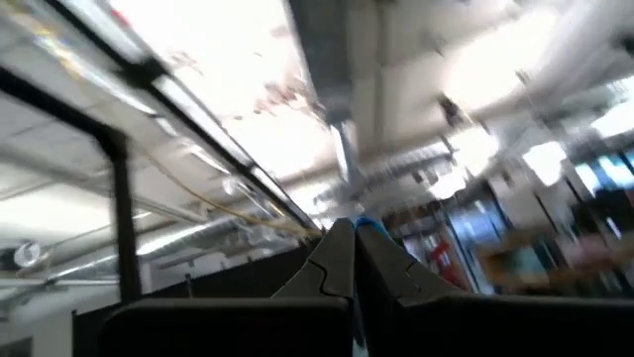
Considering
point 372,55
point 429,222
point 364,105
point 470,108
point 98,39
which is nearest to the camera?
point 98,39

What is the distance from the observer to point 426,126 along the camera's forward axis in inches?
176.54

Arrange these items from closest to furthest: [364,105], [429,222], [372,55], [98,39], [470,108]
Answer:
[98,39] < [372,55] < [364,105] < [470,108] < [429,222]

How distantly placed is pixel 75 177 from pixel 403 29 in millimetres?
3332

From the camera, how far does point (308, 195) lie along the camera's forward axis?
193.89 inches

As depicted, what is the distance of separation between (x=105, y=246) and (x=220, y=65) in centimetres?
332.3

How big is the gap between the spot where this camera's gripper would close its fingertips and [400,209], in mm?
5944

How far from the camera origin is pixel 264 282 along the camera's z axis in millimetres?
2516

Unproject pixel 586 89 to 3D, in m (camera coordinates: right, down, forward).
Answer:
(3.402, -1.161, 4.013)

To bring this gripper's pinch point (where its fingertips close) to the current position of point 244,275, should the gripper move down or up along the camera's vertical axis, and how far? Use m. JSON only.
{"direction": "down", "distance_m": 0.739}

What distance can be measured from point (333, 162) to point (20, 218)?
12.079ft

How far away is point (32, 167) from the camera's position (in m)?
2.71

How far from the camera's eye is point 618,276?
7.529ft

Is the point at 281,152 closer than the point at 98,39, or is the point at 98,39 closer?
the point at 98,39

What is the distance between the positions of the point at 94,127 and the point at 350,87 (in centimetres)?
223.3

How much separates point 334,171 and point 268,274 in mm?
2446

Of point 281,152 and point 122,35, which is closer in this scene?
point 122,35

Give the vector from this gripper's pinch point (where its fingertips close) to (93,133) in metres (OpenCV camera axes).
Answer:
(-0.479, -0.118, 0.548)

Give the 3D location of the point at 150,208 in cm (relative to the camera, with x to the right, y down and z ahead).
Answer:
(-211.1, 34.4, 396.9)

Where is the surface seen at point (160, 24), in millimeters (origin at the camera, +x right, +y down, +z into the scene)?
(-1032, -1022, 2065)

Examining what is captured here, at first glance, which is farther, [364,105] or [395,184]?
[395,184]

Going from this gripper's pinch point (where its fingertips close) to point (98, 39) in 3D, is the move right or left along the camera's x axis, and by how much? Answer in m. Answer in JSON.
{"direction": "left", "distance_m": 0.811}

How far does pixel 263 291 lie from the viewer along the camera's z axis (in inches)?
97.60

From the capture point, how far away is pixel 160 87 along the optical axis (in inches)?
57.14

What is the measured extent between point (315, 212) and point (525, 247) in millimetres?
3295

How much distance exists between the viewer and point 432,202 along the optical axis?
222.88 inches

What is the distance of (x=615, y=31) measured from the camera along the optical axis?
3.33 metres
